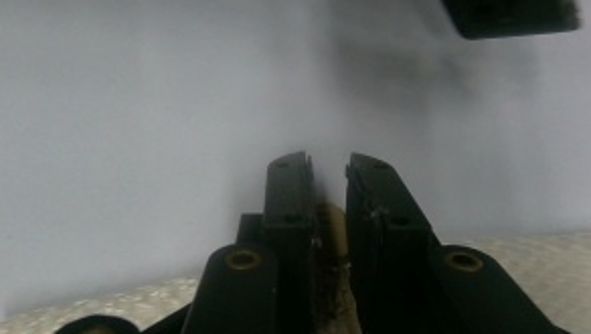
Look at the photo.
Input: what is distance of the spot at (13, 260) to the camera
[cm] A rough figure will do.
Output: That's 11 cm.
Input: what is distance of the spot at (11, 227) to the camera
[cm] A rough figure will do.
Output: That's 11 cm.
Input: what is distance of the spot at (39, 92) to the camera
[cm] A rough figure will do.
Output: That's 12 cm.
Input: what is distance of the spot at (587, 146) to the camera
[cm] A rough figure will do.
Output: That's 13 cm.
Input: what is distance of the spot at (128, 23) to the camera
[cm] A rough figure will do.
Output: That's 12 cm.
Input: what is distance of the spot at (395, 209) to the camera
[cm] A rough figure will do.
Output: That's 8 cm.
